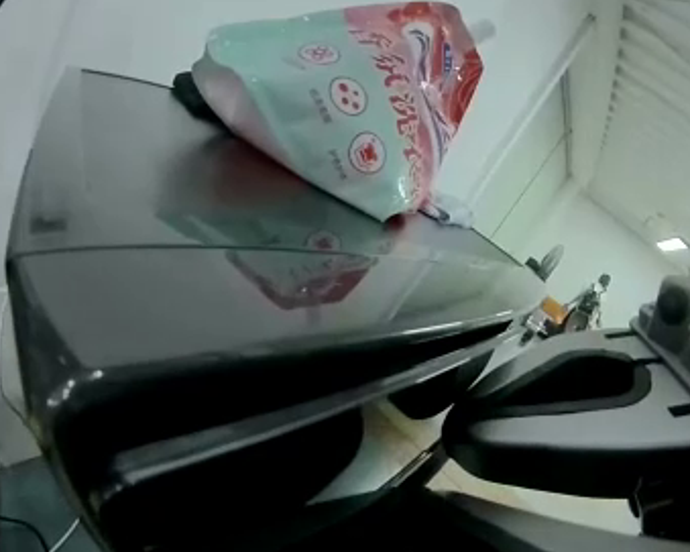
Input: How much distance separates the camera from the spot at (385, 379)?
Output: It's 104 millimetres away.
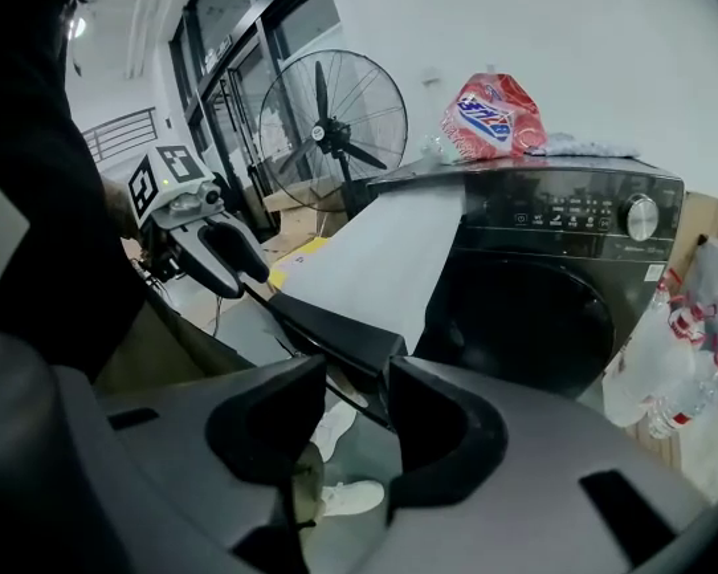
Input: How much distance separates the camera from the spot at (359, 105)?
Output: It's 712 millimetres away.
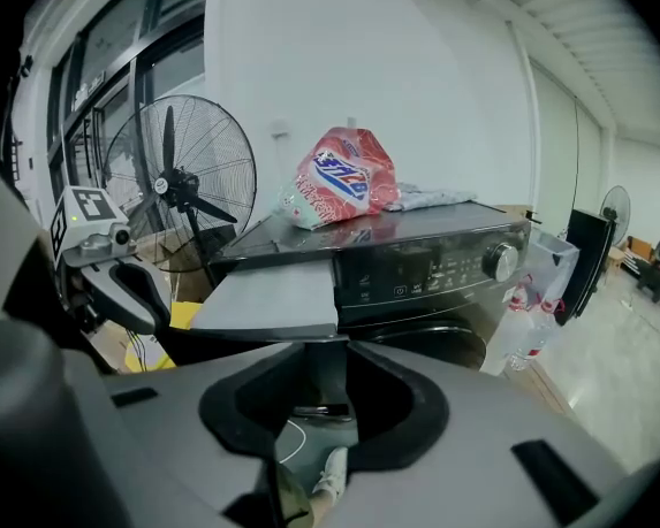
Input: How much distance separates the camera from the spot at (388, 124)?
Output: It's 753 millimetres away.
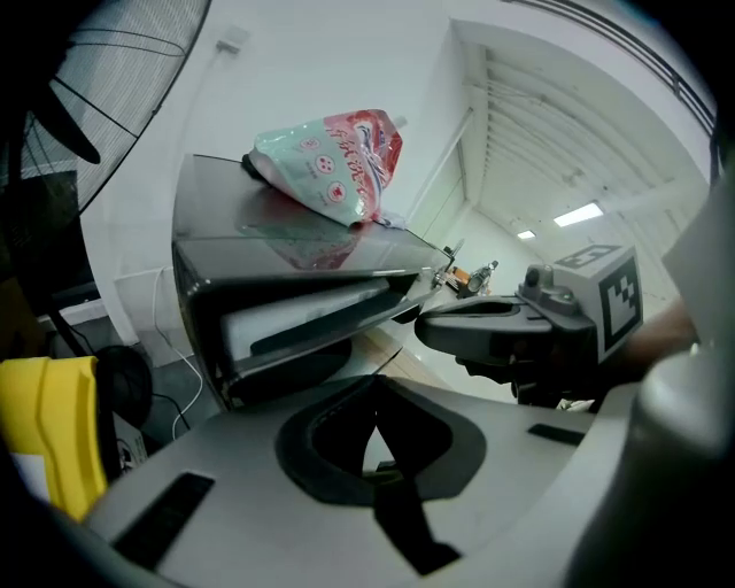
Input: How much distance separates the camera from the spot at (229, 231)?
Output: It's 85 millimetres away.
